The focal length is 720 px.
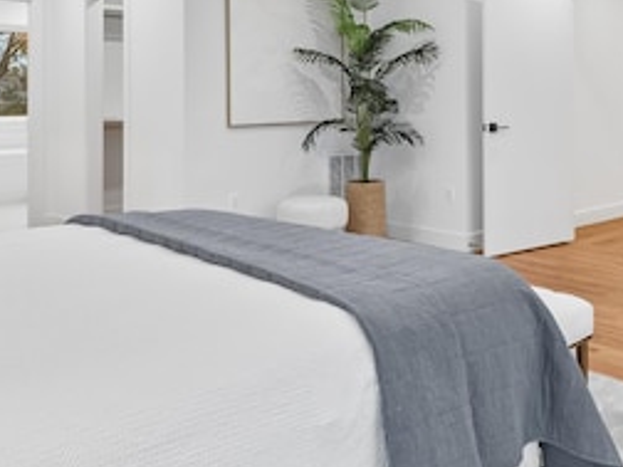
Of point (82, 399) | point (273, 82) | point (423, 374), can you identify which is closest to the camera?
point (82, 399)

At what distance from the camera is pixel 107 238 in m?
2.65

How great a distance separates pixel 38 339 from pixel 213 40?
393 centimetres

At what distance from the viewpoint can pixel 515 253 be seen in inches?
206

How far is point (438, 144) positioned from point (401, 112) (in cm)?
46

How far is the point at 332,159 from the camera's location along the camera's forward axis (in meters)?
5.91

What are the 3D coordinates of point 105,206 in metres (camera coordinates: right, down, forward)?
(-1.76, -0.28, 6.83)

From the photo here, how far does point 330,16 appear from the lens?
18.9ft

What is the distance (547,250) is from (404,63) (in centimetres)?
183

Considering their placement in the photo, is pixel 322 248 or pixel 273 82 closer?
pixel 322 248

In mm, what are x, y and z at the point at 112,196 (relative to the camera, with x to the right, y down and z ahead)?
(-1764, -385, 7068)

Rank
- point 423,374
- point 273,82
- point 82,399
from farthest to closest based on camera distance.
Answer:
point 273,82
point 423,374
point 82,399

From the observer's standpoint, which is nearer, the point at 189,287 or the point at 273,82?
the point at 189,287

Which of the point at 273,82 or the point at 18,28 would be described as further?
the point at 18,28

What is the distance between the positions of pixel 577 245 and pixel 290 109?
96.9 inches

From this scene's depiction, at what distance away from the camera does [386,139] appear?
5.68 meters

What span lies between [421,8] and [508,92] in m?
0.98

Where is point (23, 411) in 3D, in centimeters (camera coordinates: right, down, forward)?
(-43, 26, 127)

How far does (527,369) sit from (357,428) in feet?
1.77

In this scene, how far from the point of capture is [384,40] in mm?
5568

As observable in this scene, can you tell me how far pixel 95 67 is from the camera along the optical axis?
21.3 feet

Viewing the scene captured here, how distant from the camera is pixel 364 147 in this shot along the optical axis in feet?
18.2

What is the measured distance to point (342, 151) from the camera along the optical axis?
595cm
